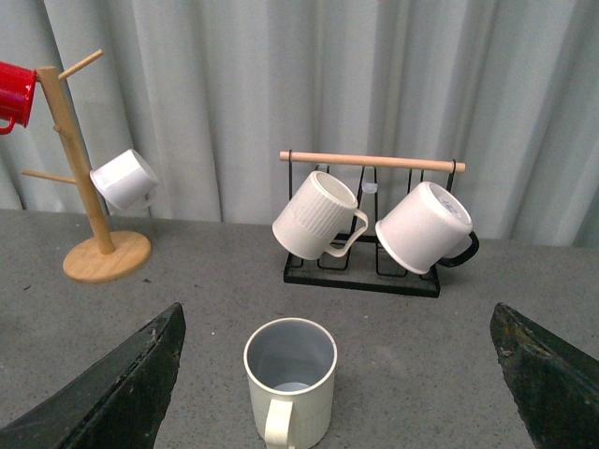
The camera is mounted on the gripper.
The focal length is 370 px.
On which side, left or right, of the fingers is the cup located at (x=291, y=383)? For the cup located at (x=291, y=383), it's left.
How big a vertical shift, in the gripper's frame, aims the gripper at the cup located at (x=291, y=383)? Should be 0.278 m down.
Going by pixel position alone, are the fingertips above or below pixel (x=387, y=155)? In the camera image, the fingertips are below pixel (x=387, y=155).
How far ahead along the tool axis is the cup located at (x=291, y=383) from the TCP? Looks like 0.189 m.
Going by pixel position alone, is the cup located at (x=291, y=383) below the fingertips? Yes.
